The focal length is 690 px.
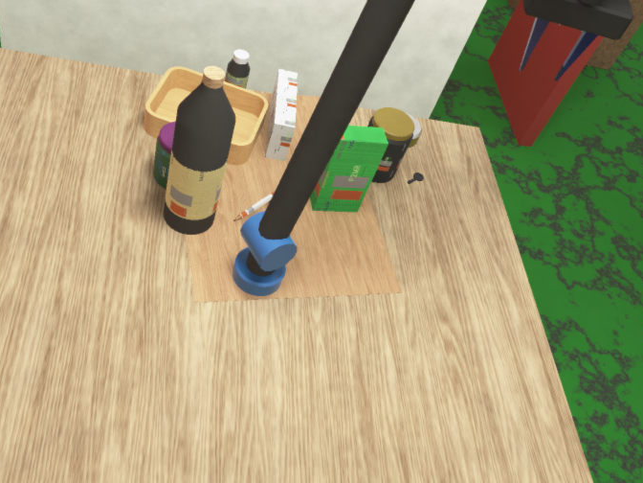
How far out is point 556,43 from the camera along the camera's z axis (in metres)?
2.682

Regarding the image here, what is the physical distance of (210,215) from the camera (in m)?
1.167

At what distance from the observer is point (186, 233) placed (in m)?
1.179

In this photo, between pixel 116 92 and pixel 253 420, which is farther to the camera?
pixel 116 92

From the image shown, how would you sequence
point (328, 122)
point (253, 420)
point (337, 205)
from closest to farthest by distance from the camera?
1. point (328, 122)
2. point (253, 420)
3. point (337, 205)

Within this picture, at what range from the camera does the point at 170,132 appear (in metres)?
1.181

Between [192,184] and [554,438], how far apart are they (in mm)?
713

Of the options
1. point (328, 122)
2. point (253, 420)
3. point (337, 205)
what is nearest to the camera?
point (328, 122)

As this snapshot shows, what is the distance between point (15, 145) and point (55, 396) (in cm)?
48.9

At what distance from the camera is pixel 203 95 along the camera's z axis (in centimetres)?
99.0

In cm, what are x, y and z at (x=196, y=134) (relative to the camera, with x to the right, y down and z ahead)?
(-18.3, -15.6, 101.1)

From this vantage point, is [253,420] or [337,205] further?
[337,205]

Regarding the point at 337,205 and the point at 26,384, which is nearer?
the point at 26,384

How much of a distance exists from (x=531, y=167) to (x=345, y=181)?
1.785 metres

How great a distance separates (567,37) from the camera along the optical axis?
2.609 metres

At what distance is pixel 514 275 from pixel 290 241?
500 millimetres

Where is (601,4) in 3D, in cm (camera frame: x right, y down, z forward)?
(41.1, -34.8, 100.4)

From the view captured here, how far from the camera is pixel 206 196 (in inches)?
44.02

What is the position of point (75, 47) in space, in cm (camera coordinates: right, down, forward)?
(-59.9, -47.1, 168.5)

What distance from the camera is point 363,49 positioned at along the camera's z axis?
83.0cm

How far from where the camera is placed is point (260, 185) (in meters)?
1.301

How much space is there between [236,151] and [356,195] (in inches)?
9.35

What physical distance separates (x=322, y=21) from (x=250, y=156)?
0.519m
